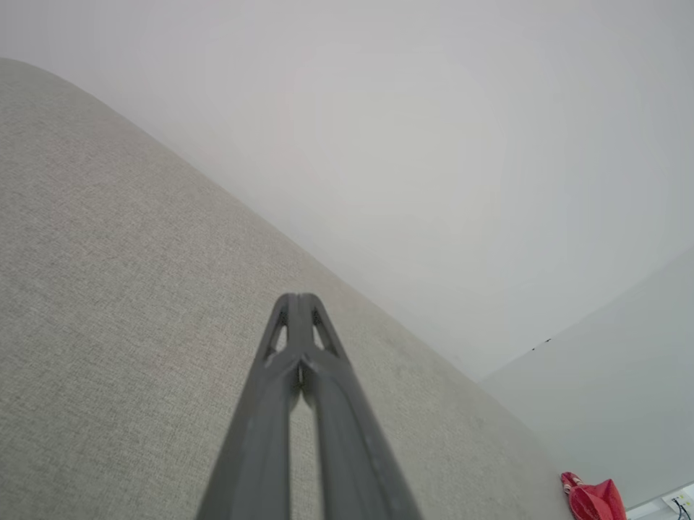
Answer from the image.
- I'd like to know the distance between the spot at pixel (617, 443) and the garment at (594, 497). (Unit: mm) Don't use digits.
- Seven hundred sixteen millimetres.
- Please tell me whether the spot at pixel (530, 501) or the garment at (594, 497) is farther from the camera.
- The garment at (594, 497).
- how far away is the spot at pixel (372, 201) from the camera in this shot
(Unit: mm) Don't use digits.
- Six hundred fifty millimetres.
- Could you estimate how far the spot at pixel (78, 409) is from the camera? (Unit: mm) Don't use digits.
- One hundred sixty-nine millimetres.
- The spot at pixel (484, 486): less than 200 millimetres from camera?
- No.
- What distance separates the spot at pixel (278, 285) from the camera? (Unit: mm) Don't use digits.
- Three hundred sixty-three millimetres.
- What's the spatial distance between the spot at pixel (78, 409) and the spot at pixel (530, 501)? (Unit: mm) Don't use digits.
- Four hundred eighty-five millimetres.
